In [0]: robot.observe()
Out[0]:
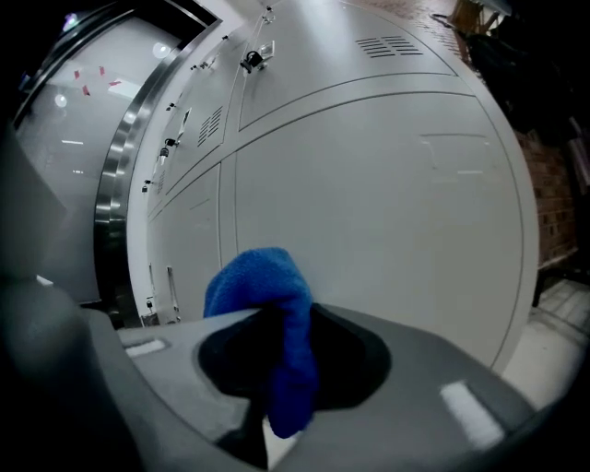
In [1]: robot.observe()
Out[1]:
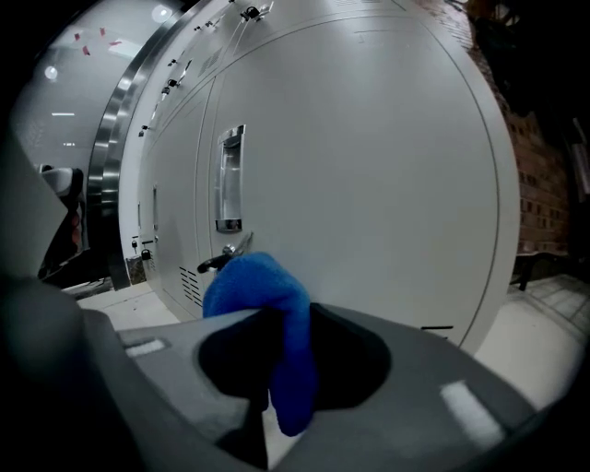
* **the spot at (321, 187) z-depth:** 9.3 centimeters
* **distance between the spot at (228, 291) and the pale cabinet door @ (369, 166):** 12.5 centimeters
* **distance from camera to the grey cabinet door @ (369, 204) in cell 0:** 8.7 centimeters
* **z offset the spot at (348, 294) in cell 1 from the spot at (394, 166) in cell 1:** 2.3 centimeters
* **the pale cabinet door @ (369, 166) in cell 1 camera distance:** 7.8 centimeters
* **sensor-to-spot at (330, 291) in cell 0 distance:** 9.9 centimeters
